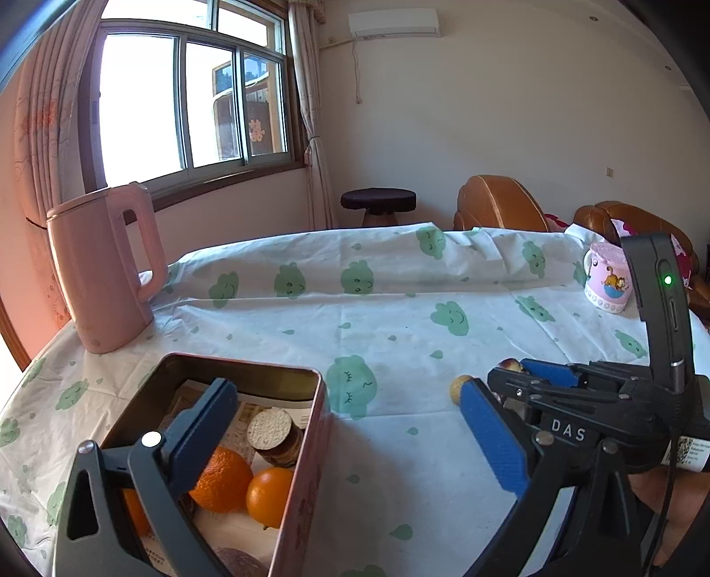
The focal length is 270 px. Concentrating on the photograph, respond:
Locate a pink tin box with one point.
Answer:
(306, 426)

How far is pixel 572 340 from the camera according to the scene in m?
0.238

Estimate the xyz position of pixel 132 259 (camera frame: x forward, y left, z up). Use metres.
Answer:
(0.295, 0.307, 0.063)

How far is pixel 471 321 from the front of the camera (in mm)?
293

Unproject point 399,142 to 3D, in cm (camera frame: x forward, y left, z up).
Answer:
(206.9, -45.9, 143.1)

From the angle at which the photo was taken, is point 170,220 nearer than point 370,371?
No

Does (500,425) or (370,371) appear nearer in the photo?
(500,425)

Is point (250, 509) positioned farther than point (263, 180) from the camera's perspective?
No

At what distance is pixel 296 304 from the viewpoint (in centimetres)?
34.2

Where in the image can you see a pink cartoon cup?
(608, 279)

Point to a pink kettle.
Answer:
(104, 274)

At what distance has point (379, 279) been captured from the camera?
357mm

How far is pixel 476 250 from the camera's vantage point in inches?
14.25

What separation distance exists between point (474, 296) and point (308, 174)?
85.86 inches

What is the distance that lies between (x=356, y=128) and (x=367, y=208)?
0.849 meters

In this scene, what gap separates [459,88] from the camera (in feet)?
5.337

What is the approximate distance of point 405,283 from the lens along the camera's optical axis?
35.6 cm

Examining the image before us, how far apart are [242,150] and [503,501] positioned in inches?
77.76

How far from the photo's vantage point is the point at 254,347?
0.895ft

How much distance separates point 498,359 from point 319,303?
0.219m
